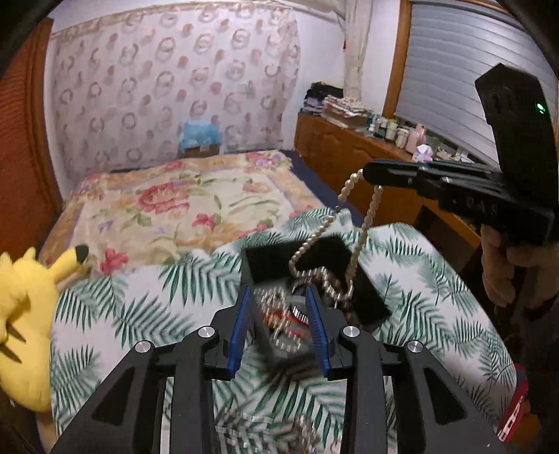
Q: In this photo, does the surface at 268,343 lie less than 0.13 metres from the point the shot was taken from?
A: no
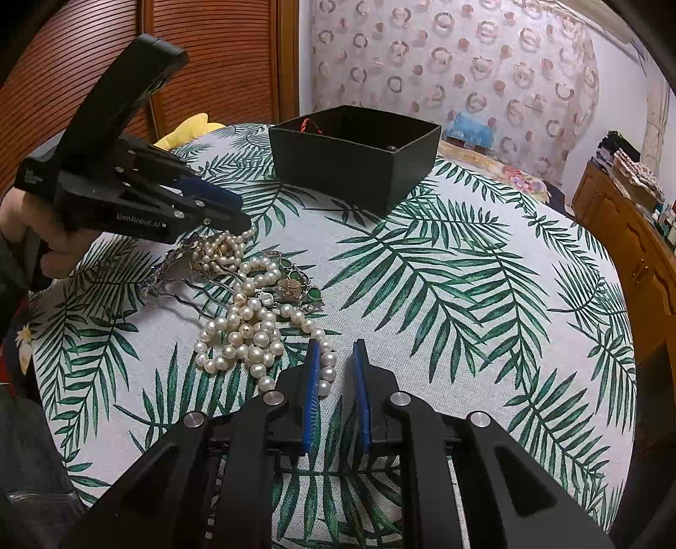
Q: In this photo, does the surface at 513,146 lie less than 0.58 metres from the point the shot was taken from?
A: no
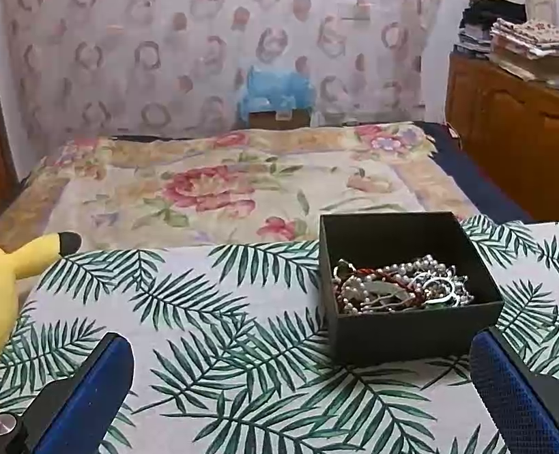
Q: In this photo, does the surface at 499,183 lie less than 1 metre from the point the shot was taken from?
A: no
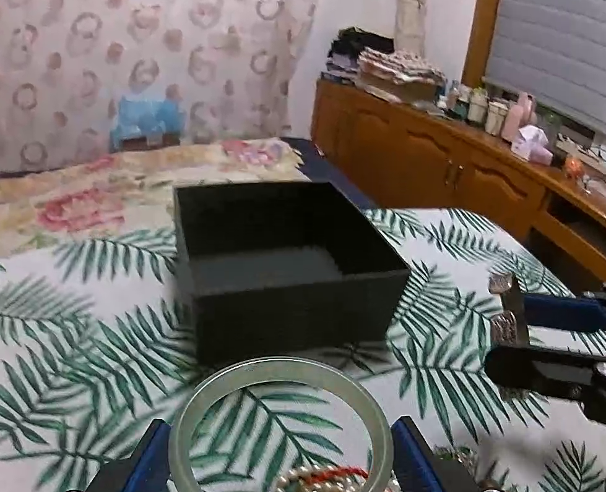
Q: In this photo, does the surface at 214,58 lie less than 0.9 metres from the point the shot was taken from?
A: no
